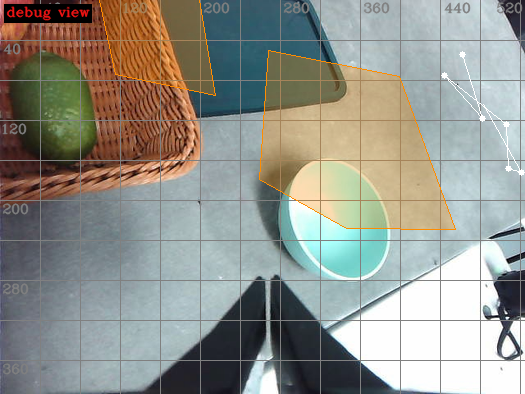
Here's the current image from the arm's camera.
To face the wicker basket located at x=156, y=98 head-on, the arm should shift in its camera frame up.
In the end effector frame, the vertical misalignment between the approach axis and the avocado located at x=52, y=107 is 4.0 cm up.
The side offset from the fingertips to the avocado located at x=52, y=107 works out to 14.3 cm left.
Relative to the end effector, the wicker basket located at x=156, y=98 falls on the left.
